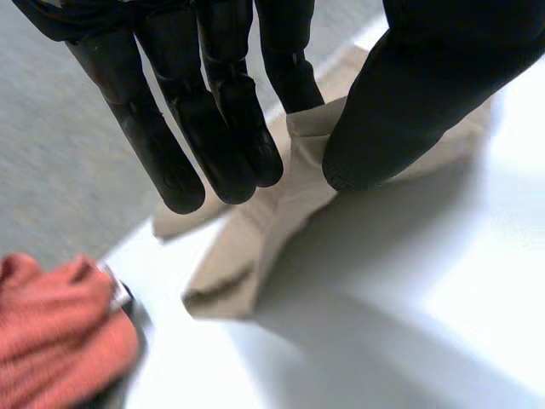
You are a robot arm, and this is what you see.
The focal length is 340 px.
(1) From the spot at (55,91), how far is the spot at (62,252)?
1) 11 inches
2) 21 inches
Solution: 1)
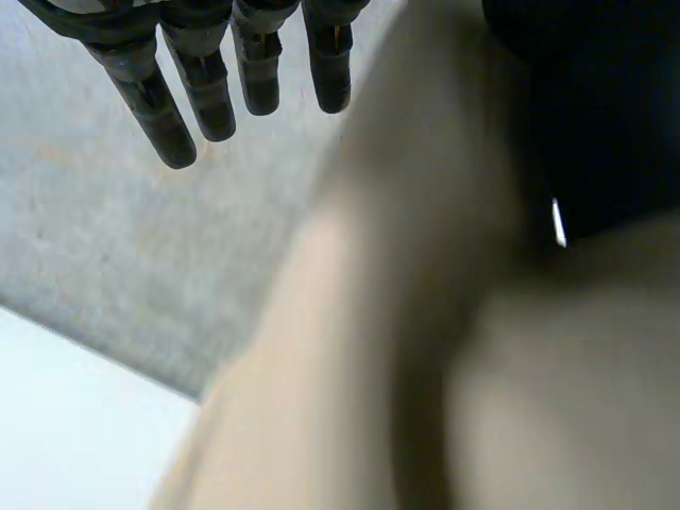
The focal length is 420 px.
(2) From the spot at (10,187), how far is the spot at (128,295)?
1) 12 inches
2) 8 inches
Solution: 2)
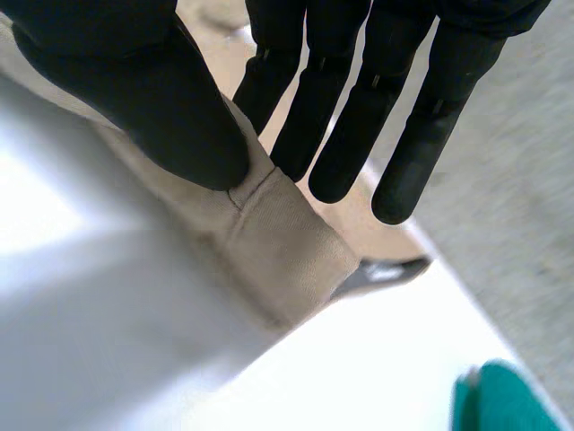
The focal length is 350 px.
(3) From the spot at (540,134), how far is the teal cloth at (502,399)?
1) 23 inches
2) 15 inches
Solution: 2)
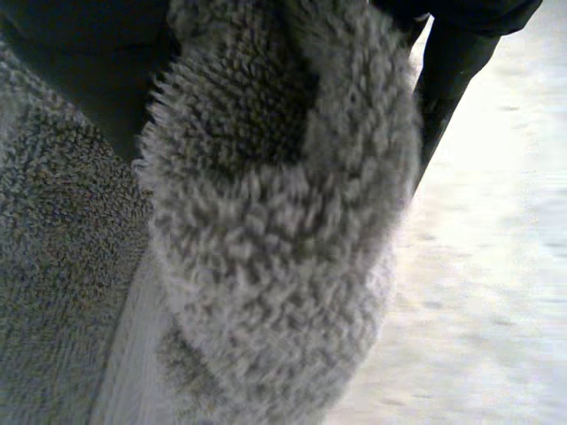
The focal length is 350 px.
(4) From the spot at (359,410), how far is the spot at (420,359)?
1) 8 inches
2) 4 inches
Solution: 2)
